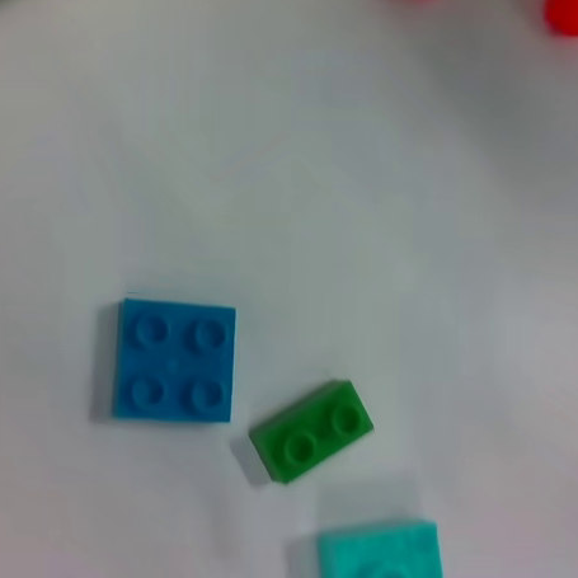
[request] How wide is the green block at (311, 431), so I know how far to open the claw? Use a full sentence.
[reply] Edge to edge, the green block at (311, 431) spans 0.7 inches.
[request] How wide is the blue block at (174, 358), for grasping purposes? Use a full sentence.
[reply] The blue block at (174, 358) has a width of 1.3 inches.
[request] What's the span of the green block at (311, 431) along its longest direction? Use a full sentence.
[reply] The longest visible dimension of the green block at (311, 431) is 1.3 inches.
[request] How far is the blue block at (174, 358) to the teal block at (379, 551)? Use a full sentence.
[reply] The actual distance between the blue block at (174, 358) and the teal block at (379, 551) is close to 3.1 inches.
